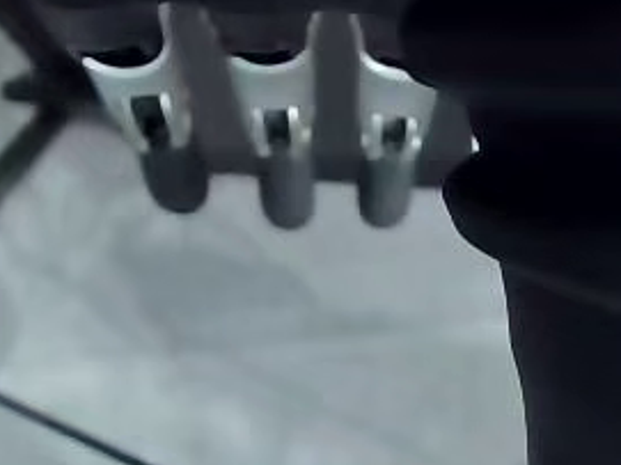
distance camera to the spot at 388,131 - 15.5 cm.
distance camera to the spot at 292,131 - 17.4 cm.
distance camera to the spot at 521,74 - 5.6 cm.
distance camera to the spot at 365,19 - 8.6 cm.
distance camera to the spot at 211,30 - 14.3 cm.
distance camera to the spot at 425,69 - 6.3 cm.
